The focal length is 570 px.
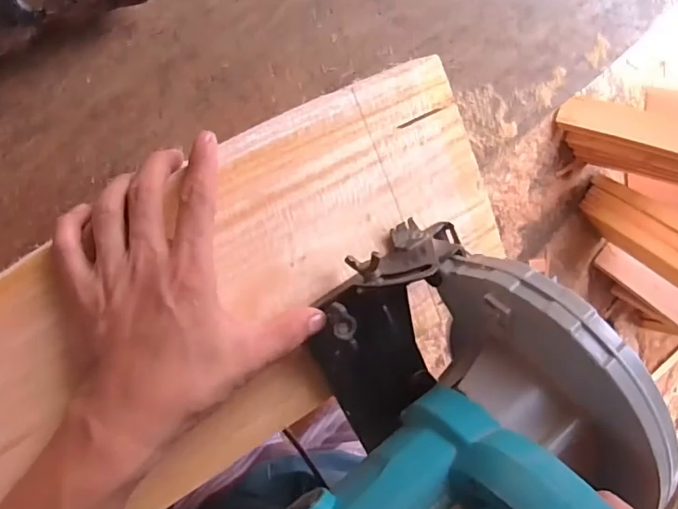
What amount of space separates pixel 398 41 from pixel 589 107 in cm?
147.8

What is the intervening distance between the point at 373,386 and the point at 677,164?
4.345 ft

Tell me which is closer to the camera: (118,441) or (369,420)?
(118,441)

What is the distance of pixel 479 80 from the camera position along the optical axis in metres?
0.449

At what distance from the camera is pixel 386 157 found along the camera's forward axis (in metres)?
0.369

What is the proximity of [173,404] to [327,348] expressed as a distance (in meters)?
0.123

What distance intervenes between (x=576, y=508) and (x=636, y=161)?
1506 mm

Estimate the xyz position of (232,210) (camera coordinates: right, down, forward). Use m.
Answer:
(-0.062, -0.026, 0.328)

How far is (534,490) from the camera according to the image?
0.757 ft

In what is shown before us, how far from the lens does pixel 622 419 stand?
0.259 metres

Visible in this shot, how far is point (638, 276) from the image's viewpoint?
164.5 centimetres

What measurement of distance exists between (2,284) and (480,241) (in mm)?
322

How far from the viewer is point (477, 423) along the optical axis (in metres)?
0.282

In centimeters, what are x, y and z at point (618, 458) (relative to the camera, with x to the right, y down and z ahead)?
(15.4, 10.9, 27.1)

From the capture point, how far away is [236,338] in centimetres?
30.2

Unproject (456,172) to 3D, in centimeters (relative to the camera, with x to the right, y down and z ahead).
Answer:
(8.2, -5.9, 39.6)

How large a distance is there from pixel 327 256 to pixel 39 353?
0.185 meters

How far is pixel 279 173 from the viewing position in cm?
33.8

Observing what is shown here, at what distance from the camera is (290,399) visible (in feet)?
1.190
